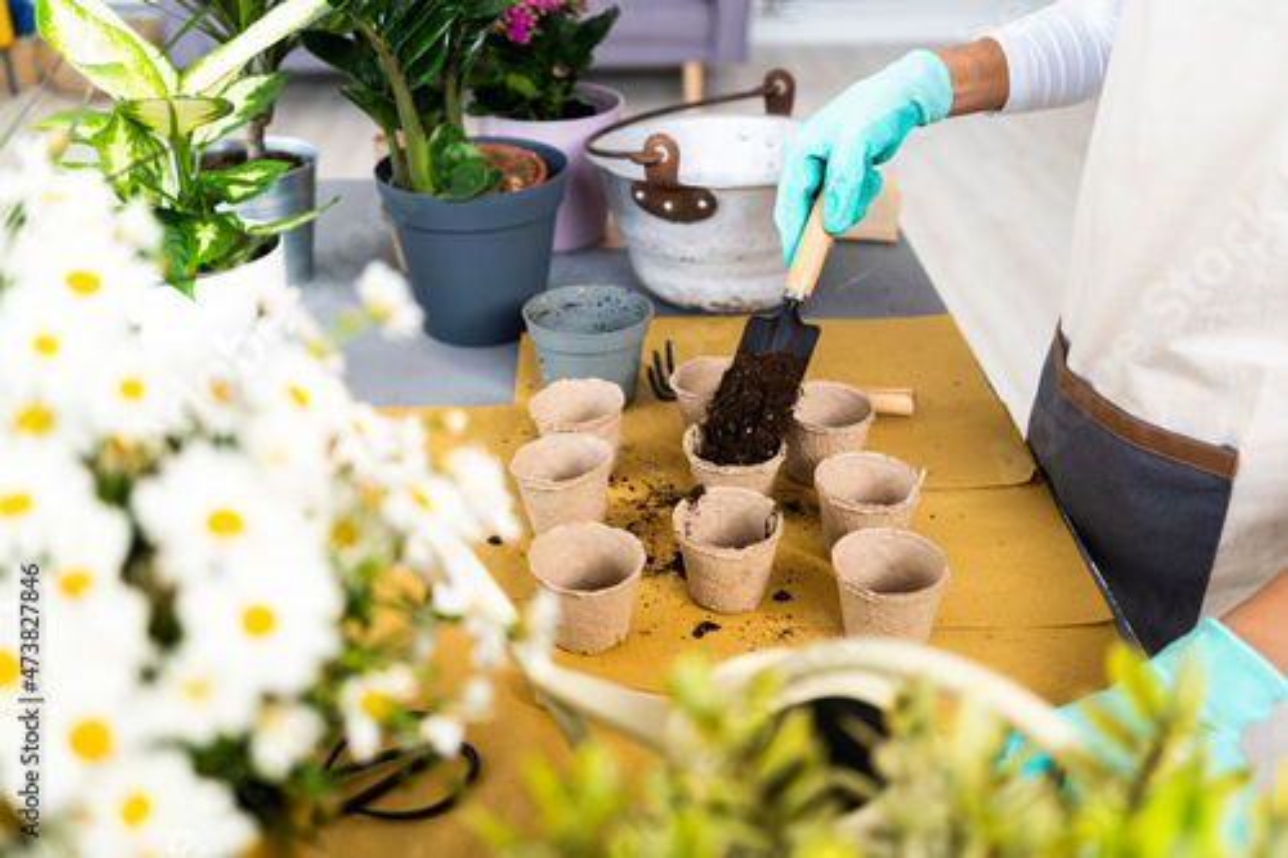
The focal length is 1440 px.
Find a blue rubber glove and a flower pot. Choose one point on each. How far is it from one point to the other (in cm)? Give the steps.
Blue rubber glove: pixel (856, 145), depth ≈ 109.9 cm
Flower pot: pixel (477, 253), depth ≈ 118.5 cm
Gap across the image ≈ 30.8 cm
Depth gap = 118.5 − 109.9 = 8.6 cm
Distance = √(gap across the image² + depth gap²) = √(30.8² + 8.6²) = 32.0 cm
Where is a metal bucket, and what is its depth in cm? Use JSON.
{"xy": [701, 199], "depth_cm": 117.3}
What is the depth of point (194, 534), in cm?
57.1
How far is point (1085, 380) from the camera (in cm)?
99.3
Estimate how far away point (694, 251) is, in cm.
120.8
